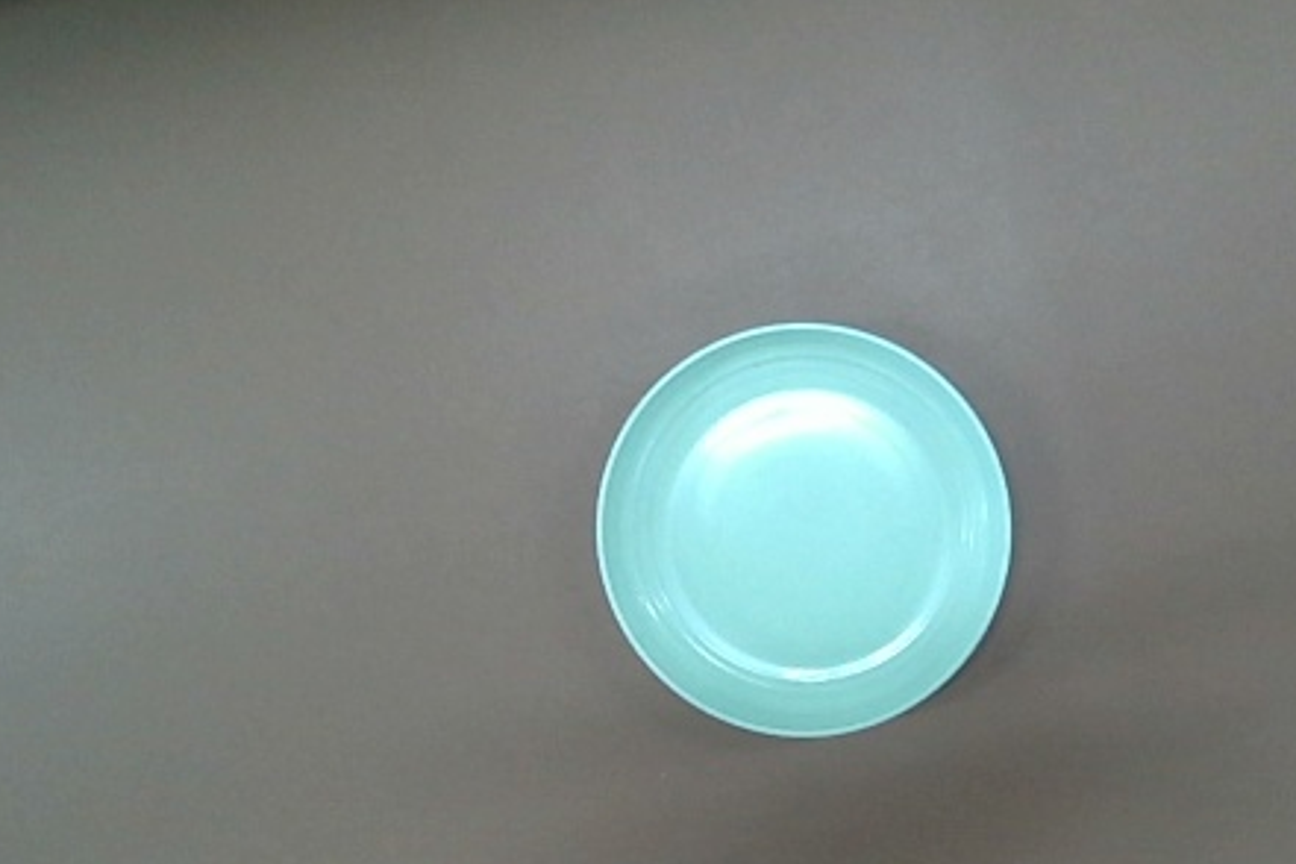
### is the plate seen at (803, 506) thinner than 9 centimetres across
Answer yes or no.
no

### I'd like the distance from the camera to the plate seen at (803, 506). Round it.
about 56 centimetres

